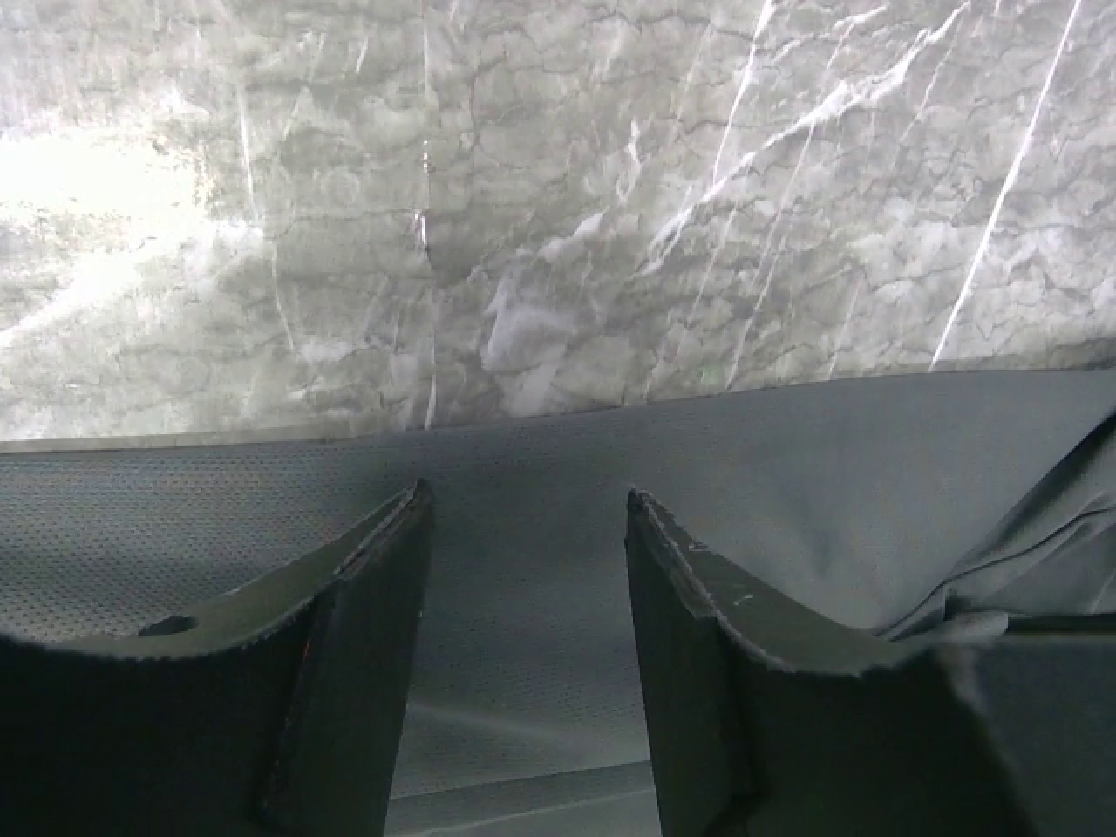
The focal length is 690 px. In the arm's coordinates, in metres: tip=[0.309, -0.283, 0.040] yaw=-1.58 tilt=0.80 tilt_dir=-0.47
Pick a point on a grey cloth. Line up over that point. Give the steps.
Grey cloth: at (858, 492)
Spot straight below the gripper: (494, 478)
Offset right in the image ≈ 0.120 m
Offset up in the image ≈ -0.016 m
Image right, in the arm's axes = (cos(yaw), sin(yaw)) = (cos(-1.58), sin(-1.58)) = (-0.009, -1.000)
Image up, in the arm's axes = (-sin(yaw), cos(yaw)) = (1.000, -0.009)
Move = offset right × image right + offset up × image up = 0.120 × (-0.009, -1.000) + (-0.016) × (1.000, -0.009) = (-0.017, -0.120) m
Target = tip + move = (0.309, -0.283) + (-0.017, -0.120) = (0.292, -0.403) m
Distance to move = √((-0.017)² + (-0.120)²) = 0.121 m
Lined up already (within 0.02 m)? 0.121 ≥ 0.02, so no
